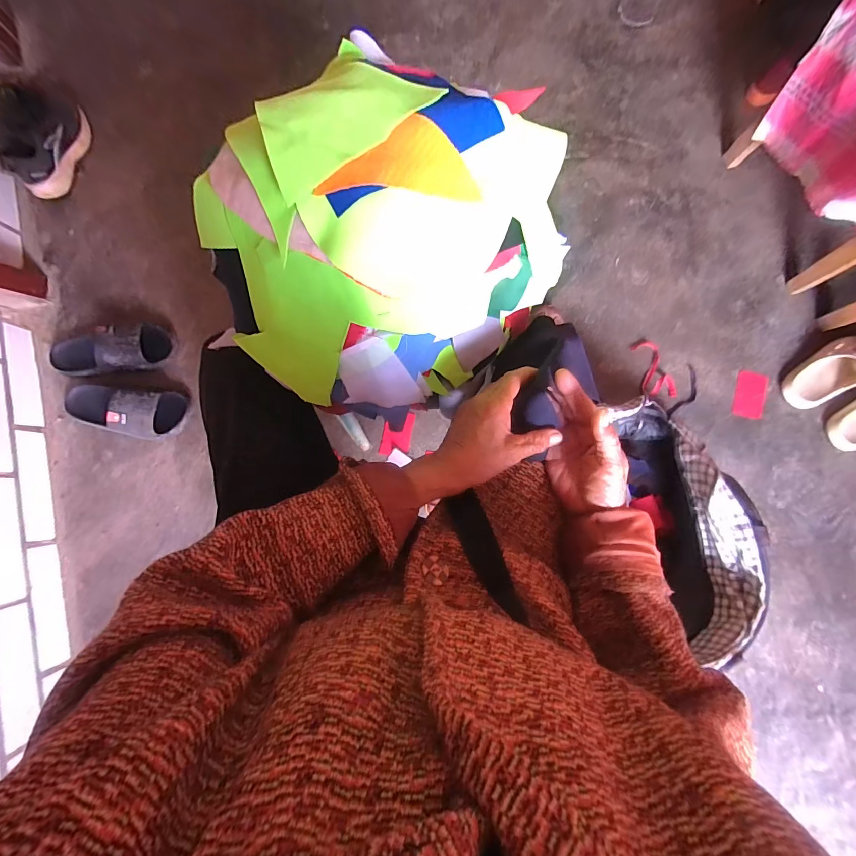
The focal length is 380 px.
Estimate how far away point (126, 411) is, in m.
0.782
